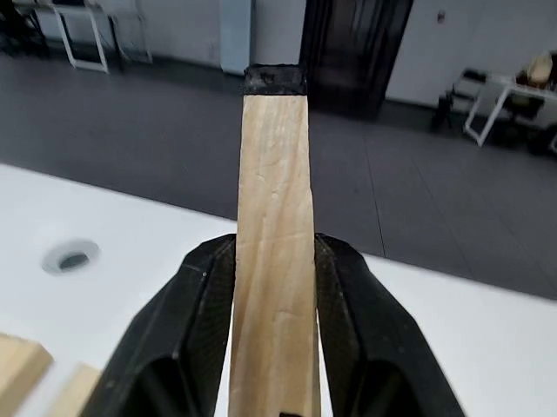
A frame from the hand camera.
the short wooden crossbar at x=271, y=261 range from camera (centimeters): 8.9
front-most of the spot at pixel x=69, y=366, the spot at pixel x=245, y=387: spot at pixel x=245, y=387
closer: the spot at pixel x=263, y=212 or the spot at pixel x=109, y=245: spot at pixel x=263, y=212
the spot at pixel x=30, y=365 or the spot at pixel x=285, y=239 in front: spot at pixel x=285, y=239
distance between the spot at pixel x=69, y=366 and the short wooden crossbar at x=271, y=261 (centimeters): 24.6
